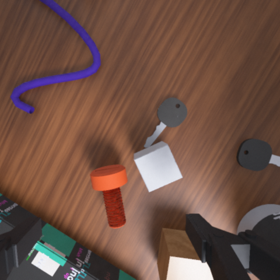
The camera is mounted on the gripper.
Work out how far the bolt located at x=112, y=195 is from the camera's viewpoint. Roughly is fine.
Around 6 inches.

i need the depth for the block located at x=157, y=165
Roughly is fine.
Around 5 inches.

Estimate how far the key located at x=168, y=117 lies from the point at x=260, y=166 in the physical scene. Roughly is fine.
Around 4 inches.

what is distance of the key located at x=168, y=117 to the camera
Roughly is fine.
Around 6 inches.

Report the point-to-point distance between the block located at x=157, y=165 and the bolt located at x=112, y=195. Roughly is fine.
Around 2 inches.

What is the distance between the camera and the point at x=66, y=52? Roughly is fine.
Around 6 inches.

